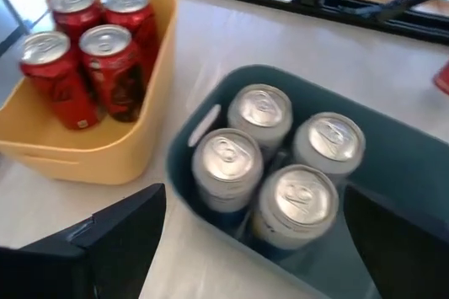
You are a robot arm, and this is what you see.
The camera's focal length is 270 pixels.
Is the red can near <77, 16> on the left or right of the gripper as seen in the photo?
Easy: left.

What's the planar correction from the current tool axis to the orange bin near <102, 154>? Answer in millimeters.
Shift 122 mm to the left and 35 mm down.

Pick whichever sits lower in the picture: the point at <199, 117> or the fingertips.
In the picture, the fingertips appear lower than the point at <199, 117>.

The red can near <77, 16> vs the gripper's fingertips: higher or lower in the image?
The red can near <77, 16> is higher in the image.

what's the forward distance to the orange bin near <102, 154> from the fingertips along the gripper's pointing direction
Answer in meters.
Around 0.140 m to go.

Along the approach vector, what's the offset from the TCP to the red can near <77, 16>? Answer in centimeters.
27.7 cm or so.

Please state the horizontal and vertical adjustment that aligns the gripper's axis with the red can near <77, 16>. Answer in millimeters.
To line the gripper up with the red can near <77, 16> in its own frame, it should move 191 mm to the left and 97 mm up.

